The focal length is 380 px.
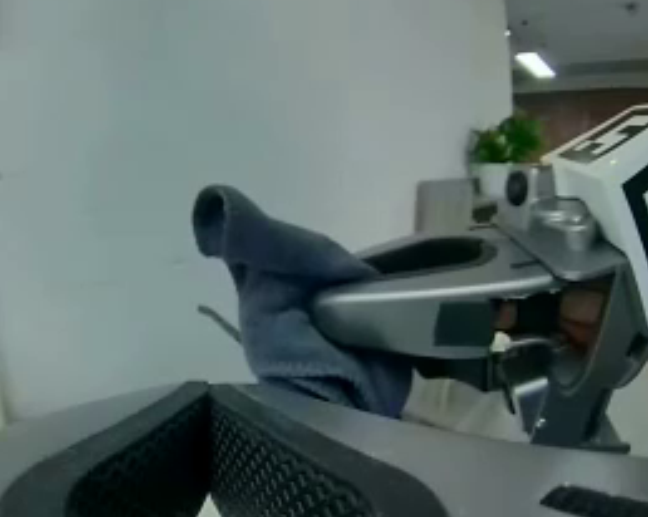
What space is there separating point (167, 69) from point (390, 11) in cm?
64.6

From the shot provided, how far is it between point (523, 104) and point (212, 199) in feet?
19.31

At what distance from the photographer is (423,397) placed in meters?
1.11

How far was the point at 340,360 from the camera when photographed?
0.17m

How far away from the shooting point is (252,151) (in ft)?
1.95

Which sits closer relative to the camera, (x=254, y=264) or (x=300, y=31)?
(x=254, y=264)

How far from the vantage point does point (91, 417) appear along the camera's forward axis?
3.08 inches

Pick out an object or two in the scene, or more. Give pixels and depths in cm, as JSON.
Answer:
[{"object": "cloth", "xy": [267, 284], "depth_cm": 17.2}]

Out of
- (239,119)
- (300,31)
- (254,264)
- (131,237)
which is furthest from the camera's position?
(300,31)

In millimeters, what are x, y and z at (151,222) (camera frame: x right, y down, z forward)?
(-234, -47, 484)

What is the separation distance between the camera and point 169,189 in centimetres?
49.4

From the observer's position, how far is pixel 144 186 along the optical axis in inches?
18.29

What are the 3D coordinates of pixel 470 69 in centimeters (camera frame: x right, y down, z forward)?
(53.9, -62.6, 125.0)

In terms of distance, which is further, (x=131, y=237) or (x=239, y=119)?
(x=239, y=119)

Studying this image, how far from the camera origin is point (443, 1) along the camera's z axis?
105.7cm

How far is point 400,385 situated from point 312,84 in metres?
0.62

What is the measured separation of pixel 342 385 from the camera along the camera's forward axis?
0.570 feet

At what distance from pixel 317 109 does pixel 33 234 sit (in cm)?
53.9
